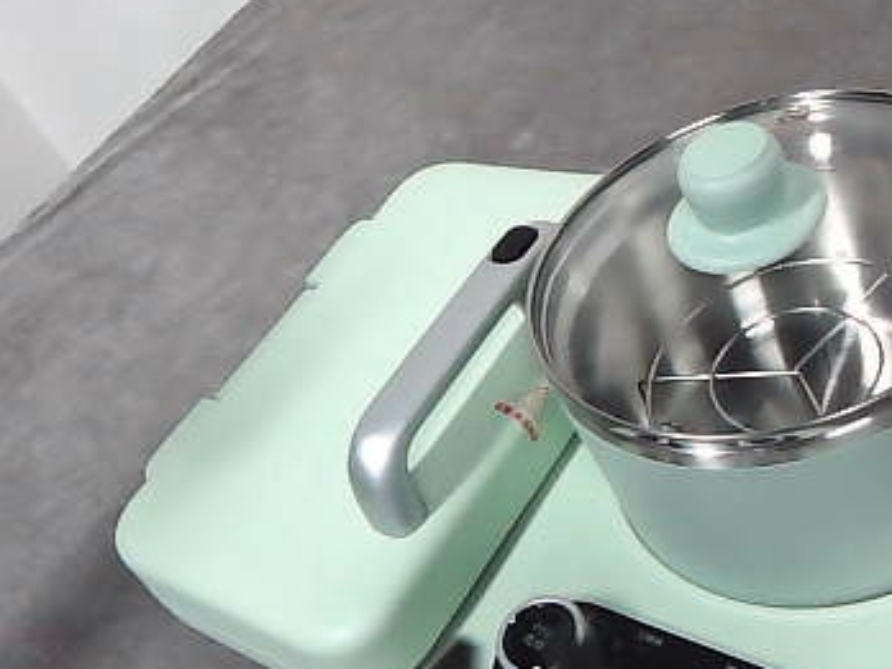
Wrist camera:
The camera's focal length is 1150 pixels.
**Placing ten identical items end to end, which would make the longer row: ten of the lid at pixel column 831, row 278 or the mint-green knob at pixel column 752, row 206?**
The lid.

**Which side of the frame should the arm head for if it wants to avoid the lid at pixel column 831, row 278: left or right?**
Left.

